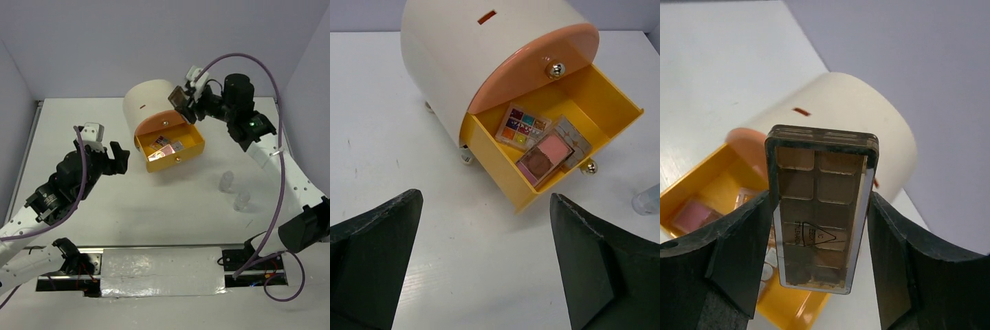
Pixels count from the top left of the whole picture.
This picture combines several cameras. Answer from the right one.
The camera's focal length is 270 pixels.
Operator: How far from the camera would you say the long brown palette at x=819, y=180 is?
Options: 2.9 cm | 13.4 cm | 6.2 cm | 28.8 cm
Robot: 13.4 cm
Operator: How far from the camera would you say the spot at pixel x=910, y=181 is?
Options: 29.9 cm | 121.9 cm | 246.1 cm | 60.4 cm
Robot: 60.4 cm
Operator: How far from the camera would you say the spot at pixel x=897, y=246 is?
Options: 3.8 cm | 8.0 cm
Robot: 8.0 cm
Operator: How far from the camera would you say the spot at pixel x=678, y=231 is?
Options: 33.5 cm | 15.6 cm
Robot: 33.5 cm
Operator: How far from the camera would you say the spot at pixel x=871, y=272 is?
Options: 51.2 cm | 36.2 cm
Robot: 51.2 cm
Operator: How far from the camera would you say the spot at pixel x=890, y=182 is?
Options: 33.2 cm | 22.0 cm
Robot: 33.2 cm
